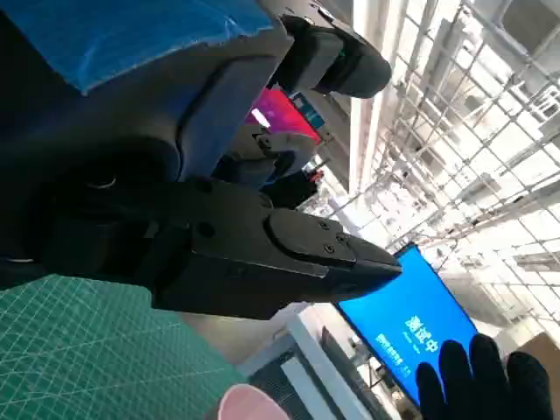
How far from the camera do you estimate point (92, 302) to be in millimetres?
352

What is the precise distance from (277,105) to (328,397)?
1.299m

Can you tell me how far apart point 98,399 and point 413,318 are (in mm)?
1062

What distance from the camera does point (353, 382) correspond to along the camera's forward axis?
108.1cm

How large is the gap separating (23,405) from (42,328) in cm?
6.5

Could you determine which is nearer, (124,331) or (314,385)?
(124,331)

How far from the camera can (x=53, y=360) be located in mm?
268

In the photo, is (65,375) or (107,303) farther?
(107,303)

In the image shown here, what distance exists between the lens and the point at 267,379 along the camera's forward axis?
1.185 metres

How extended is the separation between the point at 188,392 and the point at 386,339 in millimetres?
894

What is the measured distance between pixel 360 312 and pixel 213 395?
2.502 ft

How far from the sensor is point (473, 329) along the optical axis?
115.6cm

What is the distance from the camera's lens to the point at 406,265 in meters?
1.114

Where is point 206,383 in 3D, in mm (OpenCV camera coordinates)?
(-95, 224, 445)

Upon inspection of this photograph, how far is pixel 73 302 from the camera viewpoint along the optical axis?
0.327m

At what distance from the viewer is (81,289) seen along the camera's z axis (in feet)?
1.146

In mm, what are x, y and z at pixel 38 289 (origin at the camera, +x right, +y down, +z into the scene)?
(-211, 68, 298)

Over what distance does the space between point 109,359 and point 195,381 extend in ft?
0.462

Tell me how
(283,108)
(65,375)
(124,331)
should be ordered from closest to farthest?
(65,375) → (124,331) → (283,108)

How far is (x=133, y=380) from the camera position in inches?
13.09

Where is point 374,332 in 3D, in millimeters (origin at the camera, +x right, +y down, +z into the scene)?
(314, 396, 1129)

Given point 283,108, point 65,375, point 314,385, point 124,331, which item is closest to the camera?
point 65,375

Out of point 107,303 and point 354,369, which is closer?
point 107,303
